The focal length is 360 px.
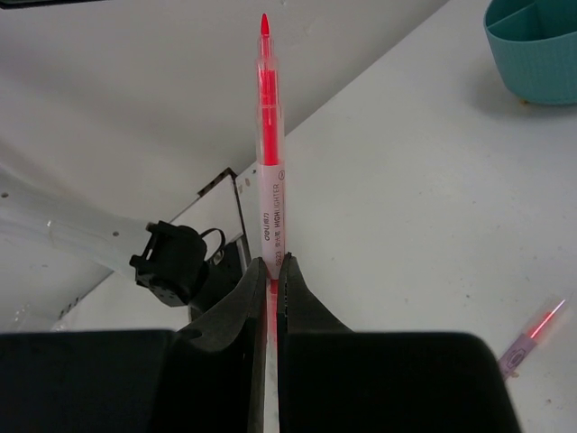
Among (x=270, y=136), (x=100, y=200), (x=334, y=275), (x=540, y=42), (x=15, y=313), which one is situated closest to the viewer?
(x=270, y=136)

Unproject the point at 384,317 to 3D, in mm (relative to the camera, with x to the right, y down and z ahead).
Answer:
(93, 97, 352)

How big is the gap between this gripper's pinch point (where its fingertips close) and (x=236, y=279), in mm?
385

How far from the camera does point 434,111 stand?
1.547 feet

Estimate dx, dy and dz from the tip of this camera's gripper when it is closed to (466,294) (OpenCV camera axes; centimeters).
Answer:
(16.2, 4.8, 16.6)

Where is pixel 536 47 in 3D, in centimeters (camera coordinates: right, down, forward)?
(21.4, -14.9, 30.6)

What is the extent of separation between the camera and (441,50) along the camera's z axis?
534 mm

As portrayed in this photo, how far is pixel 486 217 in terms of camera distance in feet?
1.129

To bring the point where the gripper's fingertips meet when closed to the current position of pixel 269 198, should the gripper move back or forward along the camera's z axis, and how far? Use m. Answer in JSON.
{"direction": "back", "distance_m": 0.020}

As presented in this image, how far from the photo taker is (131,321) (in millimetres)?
657

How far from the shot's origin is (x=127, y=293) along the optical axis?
73.3 centimetres

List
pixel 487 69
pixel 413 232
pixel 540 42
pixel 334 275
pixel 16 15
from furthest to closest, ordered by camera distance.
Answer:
pixel 16 15 > pixel 487 69 > pixel 334 275 > pixel 413 232 > pixel 540 42

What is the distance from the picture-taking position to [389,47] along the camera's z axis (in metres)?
0.658

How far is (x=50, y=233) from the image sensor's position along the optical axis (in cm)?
39.3

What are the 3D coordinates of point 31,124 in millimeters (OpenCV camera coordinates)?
(-446, -163, 606)

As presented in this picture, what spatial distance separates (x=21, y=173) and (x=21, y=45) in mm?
237

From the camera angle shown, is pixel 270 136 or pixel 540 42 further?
pixel 540 42

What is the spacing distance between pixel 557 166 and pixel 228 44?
51.1 cm

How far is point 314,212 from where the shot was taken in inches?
20.04

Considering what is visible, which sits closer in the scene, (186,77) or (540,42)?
(540,42)

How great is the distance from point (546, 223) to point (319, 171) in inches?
12.38

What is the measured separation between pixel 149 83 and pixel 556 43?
1.872 feet

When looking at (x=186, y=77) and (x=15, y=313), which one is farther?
(x=15, y=313)

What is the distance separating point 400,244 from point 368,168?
0.461 ft

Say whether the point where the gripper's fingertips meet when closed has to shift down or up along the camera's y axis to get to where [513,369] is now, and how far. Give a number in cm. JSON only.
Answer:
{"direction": "down", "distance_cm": 9.3}

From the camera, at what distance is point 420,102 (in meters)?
0.498

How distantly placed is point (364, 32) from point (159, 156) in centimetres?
44.9
